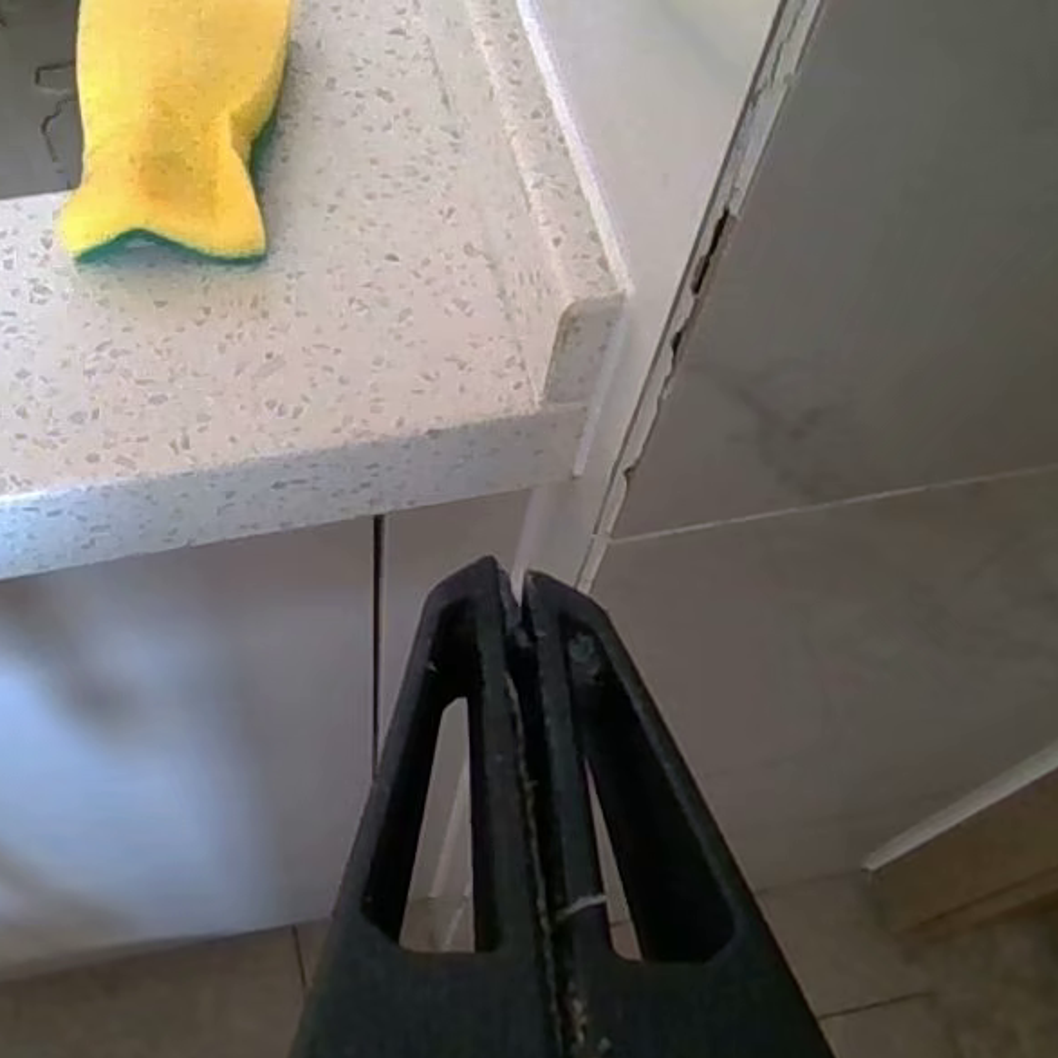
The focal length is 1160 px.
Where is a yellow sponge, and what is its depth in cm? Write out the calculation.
Location: (177, 56)
Edge pixels: (82, 120), (259, 137)
Apparent size = √((259 - 82)² + (137 - 120)²) = 178 px
Actual size ≈ 4.9 cm
Distance = focal length · actual size / apparent size = 1160 · 4.9 / 178 = 31.9 cm
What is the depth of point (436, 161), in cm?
32.8
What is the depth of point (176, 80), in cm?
31.0
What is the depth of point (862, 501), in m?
0.351
